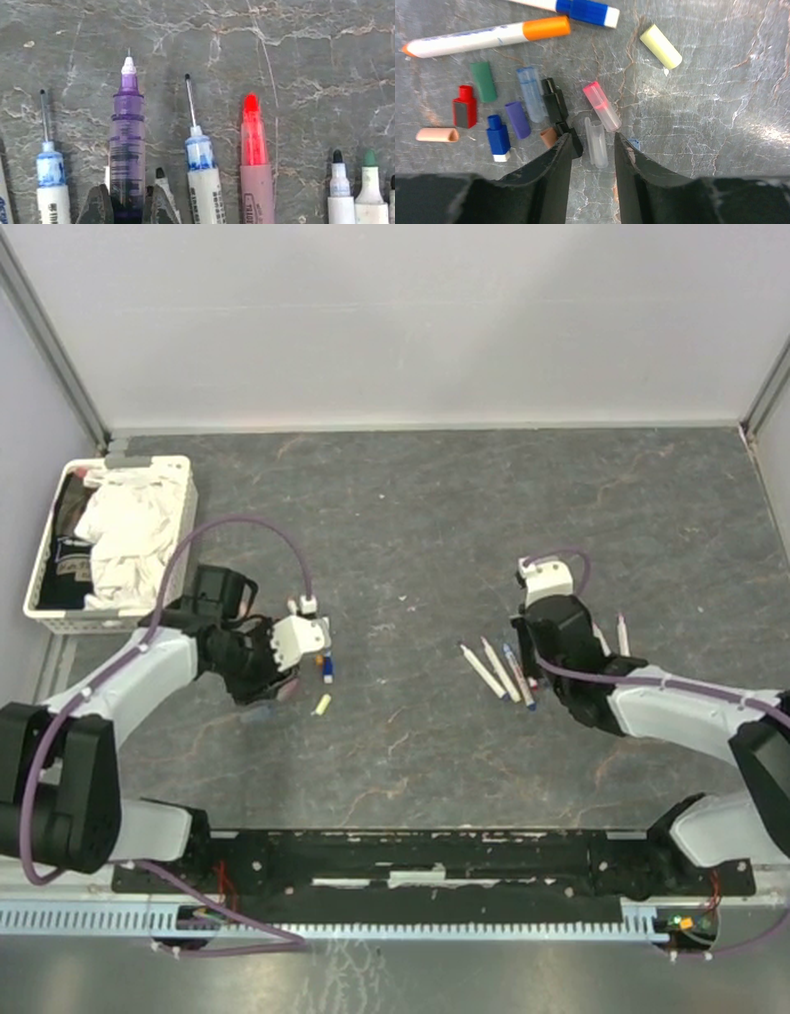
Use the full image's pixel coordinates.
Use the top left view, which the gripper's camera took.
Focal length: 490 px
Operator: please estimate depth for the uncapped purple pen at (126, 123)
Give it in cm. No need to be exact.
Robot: ~13 cm
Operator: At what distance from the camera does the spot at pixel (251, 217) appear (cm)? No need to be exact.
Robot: ~18 cm
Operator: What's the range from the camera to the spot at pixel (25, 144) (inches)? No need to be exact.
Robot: ~7 in
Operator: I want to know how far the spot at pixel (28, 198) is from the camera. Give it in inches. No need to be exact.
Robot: ~7 in
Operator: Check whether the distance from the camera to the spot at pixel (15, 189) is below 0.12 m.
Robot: No
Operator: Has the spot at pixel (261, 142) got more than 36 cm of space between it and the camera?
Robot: No
